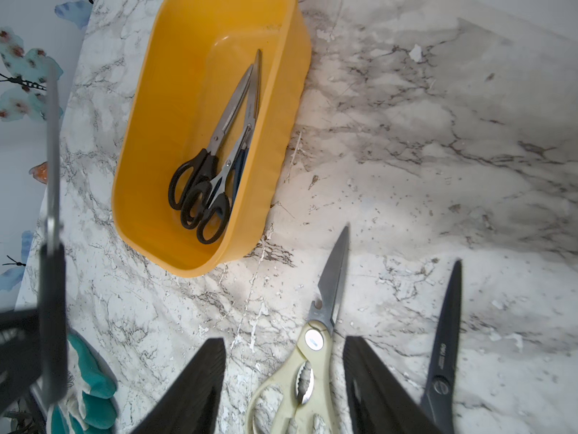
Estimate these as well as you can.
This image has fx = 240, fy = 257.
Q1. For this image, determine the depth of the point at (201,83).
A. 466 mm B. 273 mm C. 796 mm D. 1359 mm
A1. B.

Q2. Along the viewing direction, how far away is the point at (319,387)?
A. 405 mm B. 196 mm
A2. B.

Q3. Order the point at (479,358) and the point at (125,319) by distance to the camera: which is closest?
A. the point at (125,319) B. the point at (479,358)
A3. B.

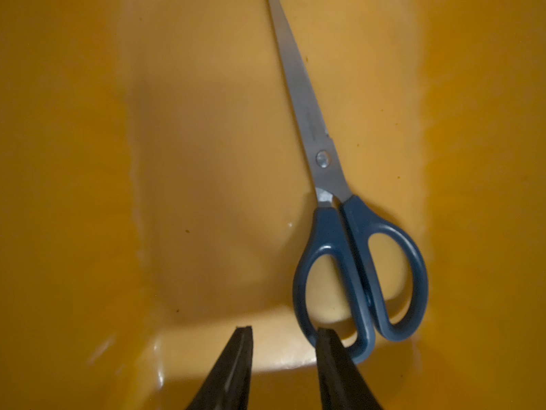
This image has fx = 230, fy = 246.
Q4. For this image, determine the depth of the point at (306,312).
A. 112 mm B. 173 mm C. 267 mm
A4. A.

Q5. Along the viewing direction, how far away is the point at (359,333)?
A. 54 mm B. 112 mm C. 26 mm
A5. B.

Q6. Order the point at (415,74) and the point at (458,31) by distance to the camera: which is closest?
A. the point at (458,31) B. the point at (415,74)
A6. A.

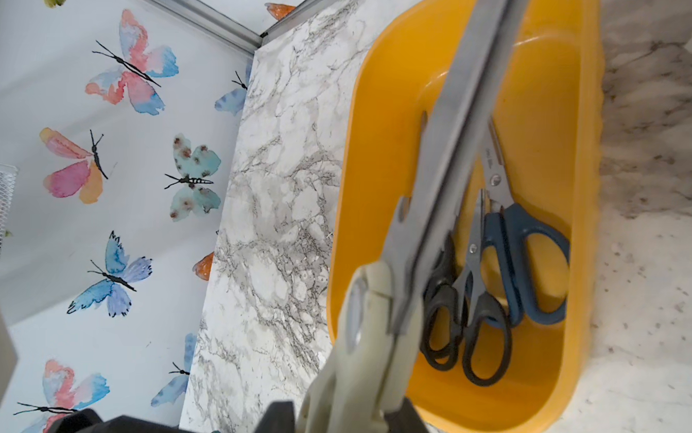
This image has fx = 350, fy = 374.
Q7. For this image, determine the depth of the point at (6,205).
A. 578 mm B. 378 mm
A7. B.

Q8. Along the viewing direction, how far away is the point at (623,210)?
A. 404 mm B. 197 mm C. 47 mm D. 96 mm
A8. B.

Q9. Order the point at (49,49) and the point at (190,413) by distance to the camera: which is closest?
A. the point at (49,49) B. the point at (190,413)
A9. A.

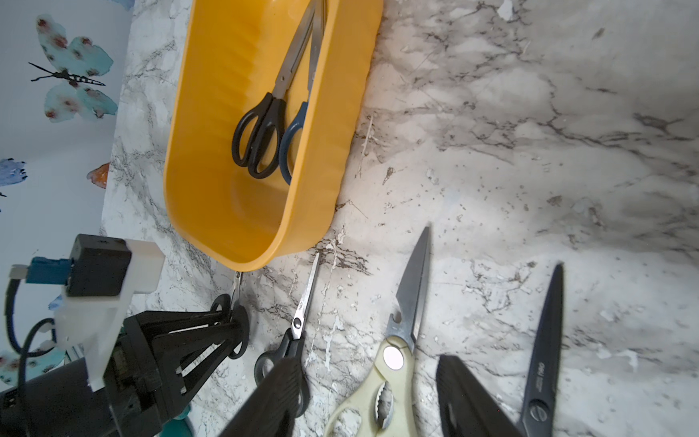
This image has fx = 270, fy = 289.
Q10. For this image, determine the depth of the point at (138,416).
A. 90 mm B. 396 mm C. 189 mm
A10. C.

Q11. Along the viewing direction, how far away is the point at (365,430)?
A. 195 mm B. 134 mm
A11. A.

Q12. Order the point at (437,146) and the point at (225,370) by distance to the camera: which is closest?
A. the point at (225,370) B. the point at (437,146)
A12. B.

